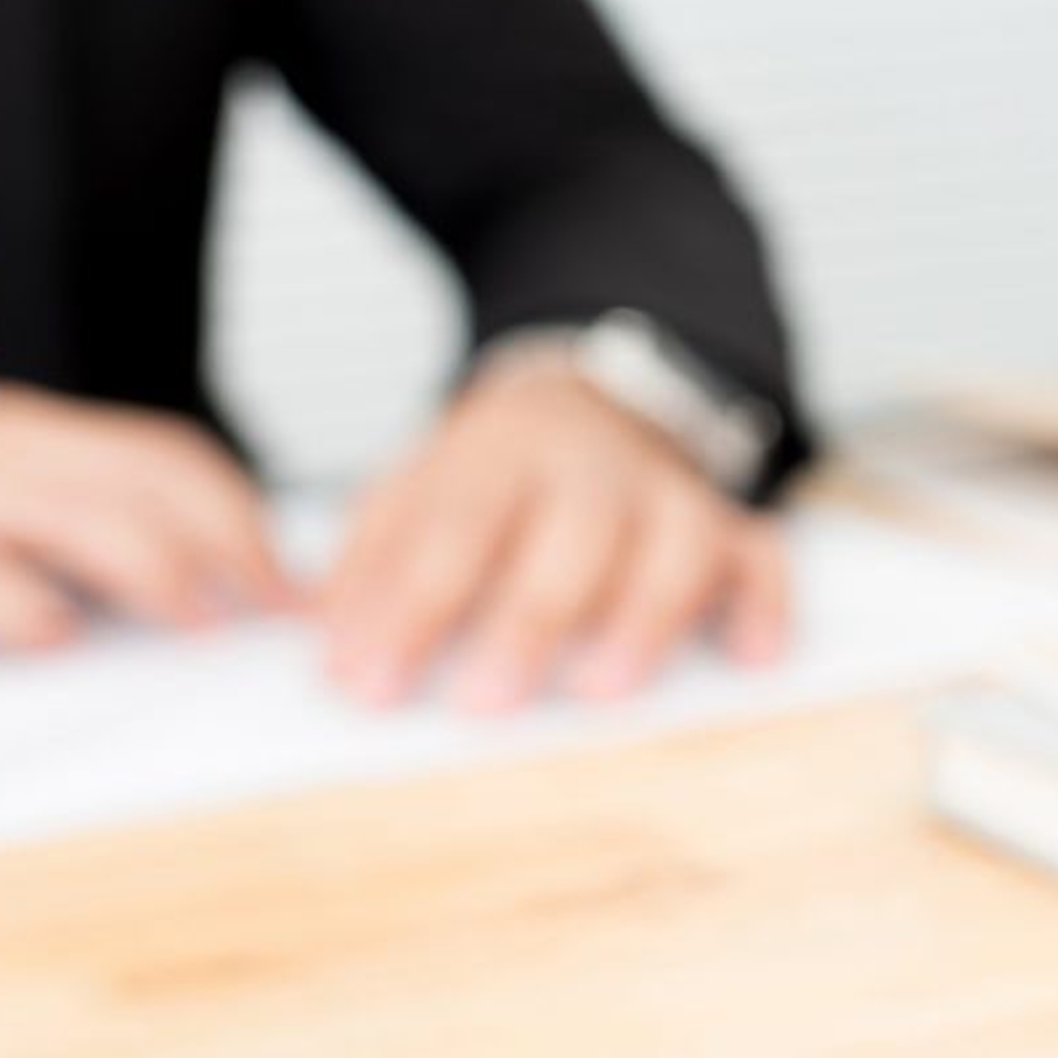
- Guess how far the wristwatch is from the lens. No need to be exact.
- 1281 millimeters
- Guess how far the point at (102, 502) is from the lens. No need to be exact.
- 1160 millimeters
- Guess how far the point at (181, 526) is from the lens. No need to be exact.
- 1163 millimeters
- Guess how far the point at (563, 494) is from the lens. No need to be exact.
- 1144 millimeters
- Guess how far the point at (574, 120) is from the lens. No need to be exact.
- 1506 millimeters
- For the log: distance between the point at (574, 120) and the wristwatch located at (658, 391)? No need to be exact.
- 244 millimeters
